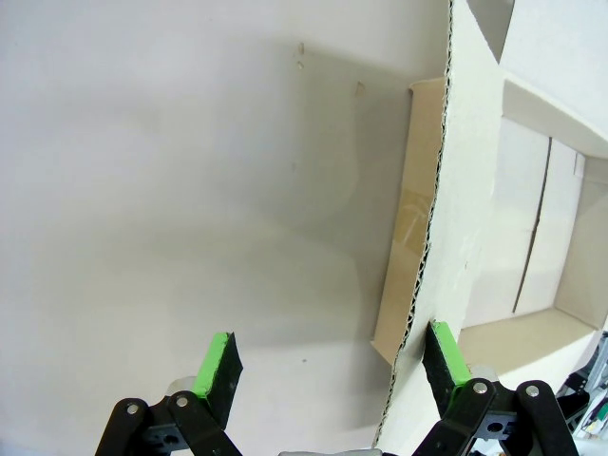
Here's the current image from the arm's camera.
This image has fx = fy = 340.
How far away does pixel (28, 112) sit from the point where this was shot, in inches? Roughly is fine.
Around 7 inches.
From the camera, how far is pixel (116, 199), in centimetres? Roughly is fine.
That's 23 centimetres.
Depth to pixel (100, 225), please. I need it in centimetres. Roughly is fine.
It's 23 centimetres away.
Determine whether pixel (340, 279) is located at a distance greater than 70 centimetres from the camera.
no
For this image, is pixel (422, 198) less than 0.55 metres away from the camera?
yes
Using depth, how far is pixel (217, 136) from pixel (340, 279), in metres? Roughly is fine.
approx 0.16 metres
